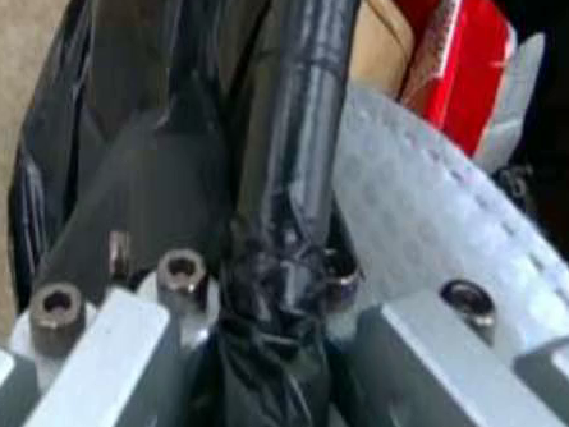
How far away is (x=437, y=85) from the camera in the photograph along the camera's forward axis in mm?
189

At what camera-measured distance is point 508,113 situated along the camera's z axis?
0.770ft

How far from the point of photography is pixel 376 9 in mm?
192

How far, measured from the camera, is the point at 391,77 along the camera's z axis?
194 mm

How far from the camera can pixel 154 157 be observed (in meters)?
0.112

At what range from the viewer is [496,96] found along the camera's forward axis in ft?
0.713
